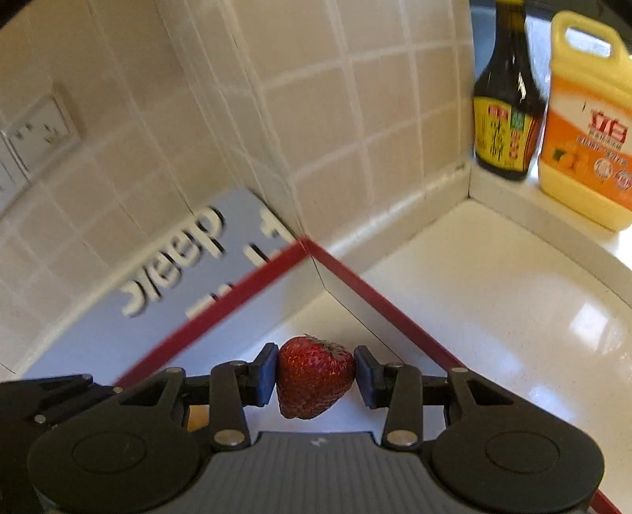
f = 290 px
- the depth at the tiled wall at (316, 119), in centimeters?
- Looks like 19.8 cm.
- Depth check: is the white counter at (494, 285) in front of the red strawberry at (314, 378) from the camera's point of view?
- Nope.
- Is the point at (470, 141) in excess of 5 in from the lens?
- Yep.
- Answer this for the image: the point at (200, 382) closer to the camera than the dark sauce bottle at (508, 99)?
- Yep.
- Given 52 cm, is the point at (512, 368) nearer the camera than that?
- Yep.
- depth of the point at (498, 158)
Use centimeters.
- It's about 28.2 cm away.
